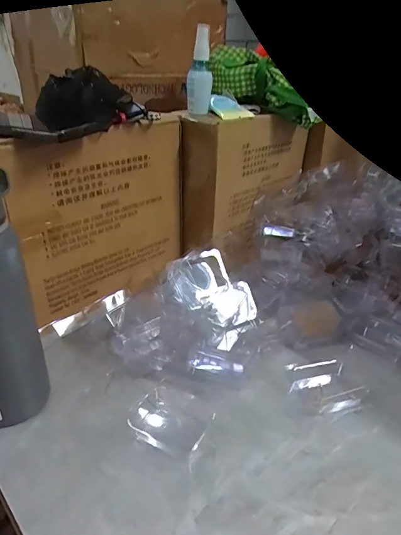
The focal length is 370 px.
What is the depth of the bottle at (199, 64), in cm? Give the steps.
Opposite edges: (199, 23), (199, 116)
Physical size ≈ 13.9 cm
Apparent size = 116 − 23 = 93 px
Depth = focal length × physical size ÷ apparent size = 370 × 13.9 ÷ 93 = 55.3 cm
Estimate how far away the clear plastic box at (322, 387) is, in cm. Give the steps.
Opposite edges: (289, 391), (368, 391)
Physical size ≈ 9.8 cm
Apparent size = 368 − 289 = 79 px
Depth = focal length × physical size ÷ apparent size = 370 × 9.8 ÷ 79 = 45.9 cm
